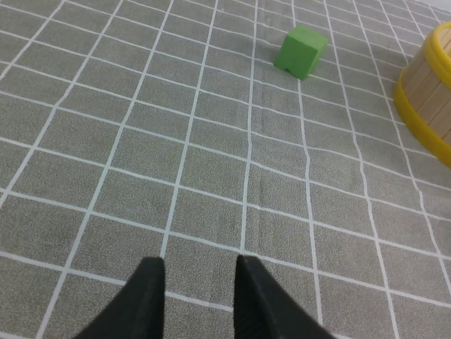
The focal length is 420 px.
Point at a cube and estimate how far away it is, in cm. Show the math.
Position in the image: (301, 52)
Endpoints: (289, 73), (311, 30)
Apparent size = √((311 − 289)² + (73 − 30)²) = 48 px
True size ≈ 4.7 cm
Depth = focal length × true size / apparent size = 420 × 4.7 / 48 = 41.1 cm
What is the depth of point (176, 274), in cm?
23.4
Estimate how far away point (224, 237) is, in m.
0.26
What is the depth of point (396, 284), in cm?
27.0
